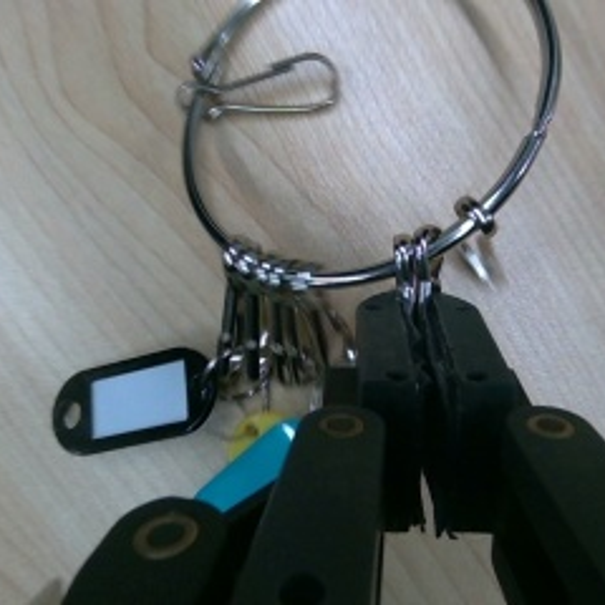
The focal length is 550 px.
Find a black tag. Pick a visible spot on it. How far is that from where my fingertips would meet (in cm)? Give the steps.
Where the fingertips would meet: at (407, 344), depth ~ 11.2 cm
Black tag: at (132, 402), depth ~ 13.5 cm
Ahead = object depth - fingertip depth = 13.5 - 11.2 = 2.3 cm
Right of the fingertips ~ -6.6 cm
Down from the fingertips ~ 1.6 cm
Distance = sqrt(ahead**2 + right**2 + down**2) = sqrt(2.3**2 + (-6.6)**2 + 1.6**2) = 7.2 cm
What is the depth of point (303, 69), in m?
0.136
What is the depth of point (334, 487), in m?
0.061
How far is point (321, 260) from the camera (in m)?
0.137
